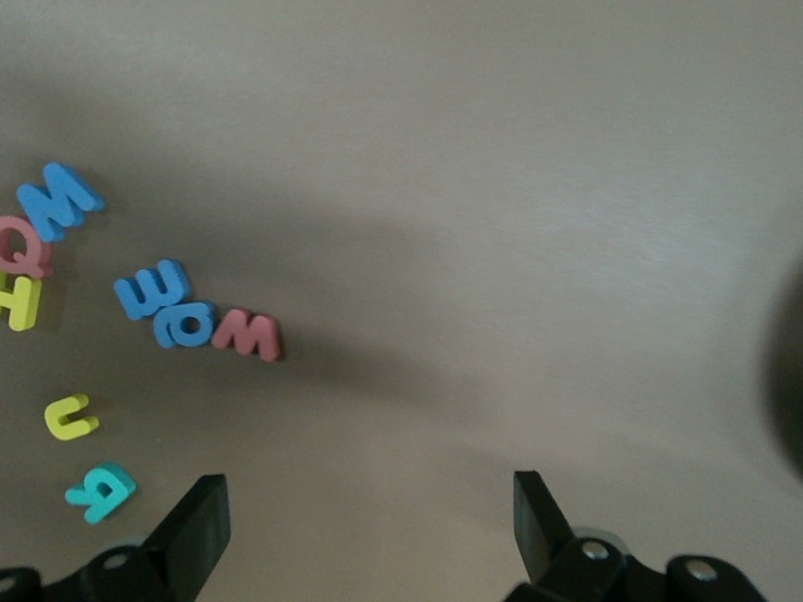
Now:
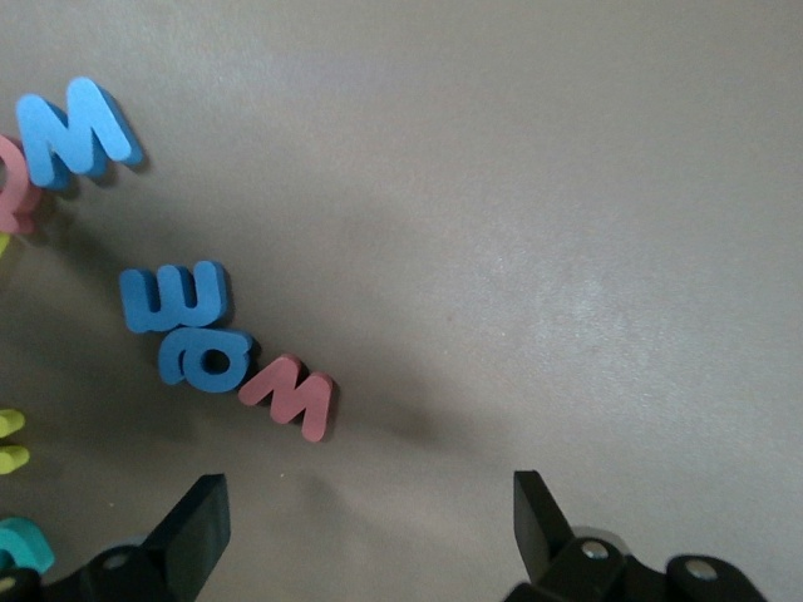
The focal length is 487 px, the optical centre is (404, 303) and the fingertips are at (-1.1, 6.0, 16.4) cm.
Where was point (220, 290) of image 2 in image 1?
[179, 276]
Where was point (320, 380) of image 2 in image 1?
[262, 318]
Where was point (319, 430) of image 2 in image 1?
[272, 353]
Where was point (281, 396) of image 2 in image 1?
[240, 336]
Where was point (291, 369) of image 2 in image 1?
[241, 316]
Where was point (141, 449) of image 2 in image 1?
[164, 398]
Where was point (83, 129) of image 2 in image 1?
[61, 197]
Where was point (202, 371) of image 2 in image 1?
[184, 334]
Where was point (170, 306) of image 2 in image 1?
[150, 296]
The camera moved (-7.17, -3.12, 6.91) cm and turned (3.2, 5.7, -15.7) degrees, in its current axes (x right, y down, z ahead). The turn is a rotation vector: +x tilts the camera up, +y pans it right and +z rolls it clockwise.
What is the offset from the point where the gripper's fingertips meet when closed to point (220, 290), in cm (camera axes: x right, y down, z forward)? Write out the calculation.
Same point in image 1: (179, 276)
Lens distortion: small
With the camera's turn undone = (179, 276) rotated by (-3.2, -5.7, 15.7) degrees = (132, 233)
Shift in x = 132 - 220 = -88 px
Pixels from centre = 132 - 404 = -272 px
Depth = (focal length * move right - pixels from centre * move ahead) / shift = (487 * (-7.17) - (-272) * 6.91) / (-88) = (-3491.79 - (-1879.52)) / (-88) = -1612.27 / (-88) = 18.3 cm
Right of the camera = (x - centre x) * depth / focal length = (220 - 404) * 18.3 / 487 = -6.9 cm
Down from the camera = (y - centre y) * depth / focal length = (290 - 303) * 18.3 / 487 = -0.5 cm
From the fingertips = (right, down, depth) - fingertips = (-6.9, -0.5, 18.3) - (-1.1, 6.0, 16.4) = (-5.8, -6.5, 1.9) cm
Between the fingers? no
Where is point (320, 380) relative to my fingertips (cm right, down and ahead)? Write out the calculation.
Same point in image 1: (262, 318)
Lens distortion: small
With the camera's turn undone = (262, 318) rotated by (-3.2, -5.7, 15.7) degrees = (206, 299)
Shift in x = 206 - 320 = -114 px
Pixels from centre = 206 - 404 = -198 px
Depth = (focal length * move right - pixels from centre * move ahead) / shift = (487 * (-7.17) - (-198) * 6.91) / (-114) = (-3491.79 - (-1368.18)) / (-114) = -2123.61 / (-114) = 18.6 cm
Right of the camera = (x - centre x) * depth / focal length = (320 - 404) * 18.6 / 487 = -3.2 cm
Down from the camera = (y - centre y) * depth / focal length = (380 - 303) * 18.6 / 487 = 2.9 cm
From the fingertips = (right, down, depth) - fingertips = (-3.2, 2.9, 18.6) - (-1.1, 6.0, 16.4) = (-2.1, -3.1, 2.2) cm
Between the fingers? no
